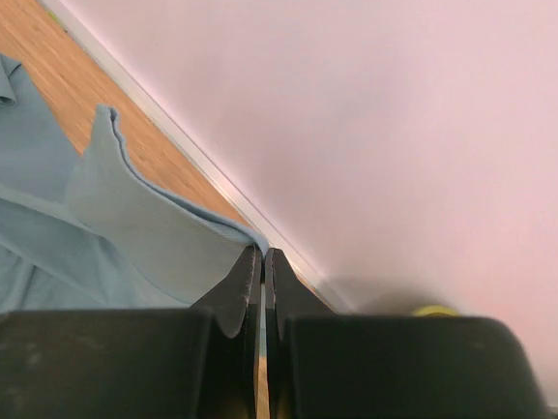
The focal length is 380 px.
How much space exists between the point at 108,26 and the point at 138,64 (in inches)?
2.55

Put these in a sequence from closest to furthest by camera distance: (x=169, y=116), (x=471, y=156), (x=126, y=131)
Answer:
(x=471, y=156) < (x=126, y=131) < (x=169, y=116)

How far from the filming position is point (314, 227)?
554mm

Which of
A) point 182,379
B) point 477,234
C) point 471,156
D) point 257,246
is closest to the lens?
point 182,379

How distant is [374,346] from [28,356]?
3.0 centimetres

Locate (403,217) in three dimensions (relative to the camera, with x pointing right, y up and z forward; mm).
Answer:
(147, -9, 451)

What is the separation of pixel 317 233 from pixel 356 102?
0.725 ft

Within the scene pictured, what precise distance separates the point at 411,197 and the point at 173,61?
35.3 cm

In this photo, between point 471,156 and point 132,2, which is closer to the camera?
point 471,156

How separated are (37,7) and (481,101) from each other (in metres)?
0.589

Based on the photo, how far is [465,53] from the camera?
12.27 inches

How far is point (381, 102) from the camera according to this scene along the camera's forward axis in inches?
14.87

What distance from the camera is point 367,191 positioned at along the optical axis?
1.498 feet

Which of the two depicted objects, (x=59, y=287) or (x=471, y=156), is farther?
(x=59, y=287)

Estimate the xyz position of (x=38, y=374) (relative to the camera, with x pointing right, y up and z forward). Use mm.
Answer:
(-20, -14, 31)

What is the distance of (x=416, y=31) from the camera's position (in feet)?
1.054

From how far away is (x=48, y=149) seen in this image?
467 mm

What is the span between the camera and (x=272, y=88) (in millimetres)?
442

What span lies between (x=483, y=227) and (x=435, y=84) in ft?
0.535

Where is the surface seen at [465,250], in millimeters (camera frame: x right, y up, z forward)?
(211, -46, 431)

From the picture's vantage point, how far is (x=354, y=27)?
347 millimetres

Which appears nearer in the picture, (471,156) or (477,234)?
(471,156)

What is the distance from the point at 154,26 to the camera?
0.484 m
